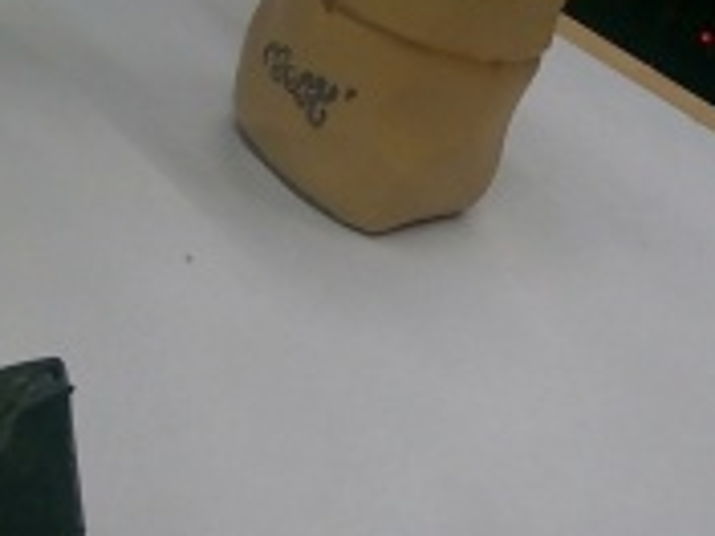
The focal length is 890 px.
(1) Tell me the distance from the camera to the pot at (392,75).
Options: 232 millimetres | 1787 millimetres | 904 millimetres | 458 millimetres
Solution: 232 millimetres
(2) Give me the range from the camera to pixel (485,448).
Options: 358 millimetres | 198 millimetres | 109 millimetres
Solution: 198 millimetres
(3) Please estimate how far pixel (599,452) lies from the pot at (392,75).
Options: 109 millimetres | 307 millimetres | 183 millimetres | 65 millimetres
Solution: 109 millimetres
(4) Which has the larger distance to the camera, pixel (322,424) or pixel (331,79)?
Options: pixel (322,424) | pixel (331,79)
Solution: pixel (331,79)
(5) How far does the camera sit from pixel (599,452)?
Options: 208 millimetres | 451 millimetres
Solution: 208 millimetres
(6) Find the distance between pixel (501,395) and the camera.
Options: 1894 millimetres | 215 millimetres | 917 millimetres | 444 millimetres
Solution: 215 millimetres
